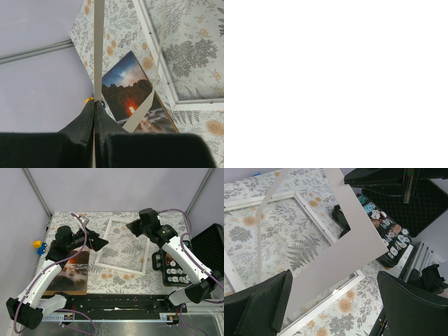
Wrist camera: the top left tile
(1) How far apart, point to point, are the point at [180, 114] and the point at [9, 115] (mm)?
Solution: 654
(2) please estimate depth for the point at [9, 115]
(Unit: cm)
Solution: 66.3
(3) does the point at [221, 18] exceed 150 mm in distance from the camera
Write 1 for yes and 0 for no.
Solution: 1
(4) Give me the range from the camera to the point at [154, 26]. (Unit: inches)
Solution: 17.9
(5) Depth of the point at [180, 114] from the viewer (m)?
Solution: 0.484
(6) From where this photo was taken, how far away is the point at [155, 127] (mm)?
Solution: 577
